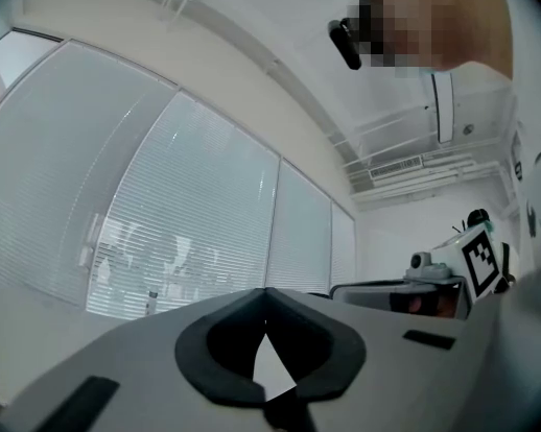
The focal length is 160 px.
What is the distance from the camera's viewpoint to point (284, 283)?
1304 mm

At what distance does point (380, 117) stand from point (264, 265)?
273.8 centimetres

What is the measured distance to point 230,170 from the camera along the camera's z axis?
1.127 metres

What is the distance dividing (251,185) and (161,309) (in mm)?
1039

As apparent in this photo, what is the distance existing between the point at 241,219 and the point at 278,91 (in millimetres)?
1819

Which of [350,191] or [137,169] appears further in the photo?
[350,191]

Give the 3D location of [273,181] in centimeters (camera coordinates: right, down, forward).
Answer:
(2.4, -32.1, 142.0)

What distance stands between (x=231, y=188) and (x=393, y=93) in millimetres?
2565

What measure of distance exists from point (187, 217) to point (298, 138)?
1635 mm

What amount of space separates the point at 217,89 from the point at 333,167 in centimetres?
209.0

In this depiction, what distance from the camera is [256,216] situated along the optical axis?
1224 millimetres

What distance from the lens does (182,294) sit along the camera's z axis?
76.7 cm

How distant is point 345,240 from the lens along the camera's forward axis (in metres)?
2.391

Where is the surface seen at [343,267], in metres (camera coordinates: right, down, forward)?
(1.103, 0.782, 2.209)

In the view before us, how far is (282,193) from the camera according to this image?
1479mm

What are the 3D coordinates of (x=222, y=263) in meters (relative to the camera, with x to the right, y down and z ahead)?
(-0.308, 0.310, 0.974)

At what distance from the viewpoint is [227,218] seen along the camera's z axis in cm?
105.2

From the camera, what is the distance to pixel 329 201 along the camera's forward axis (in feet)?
7.150

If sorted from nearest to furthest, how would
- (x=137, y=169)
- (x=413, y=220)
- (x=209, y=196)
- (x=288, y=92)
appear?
(x=137, y=169)
(x=209, y=196)
(x=288, y=92)
(x=413, y=220)

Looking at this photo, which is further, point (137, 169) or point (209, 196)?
point (209, 196)

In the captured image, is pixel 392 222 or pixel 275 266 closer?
pixel 275 266

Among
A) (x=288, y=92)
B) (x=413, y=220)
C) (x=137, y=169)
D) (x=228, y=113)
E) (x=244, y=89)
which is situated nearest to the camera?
(x=137, y=169)

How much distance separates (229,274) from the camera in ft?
3.234
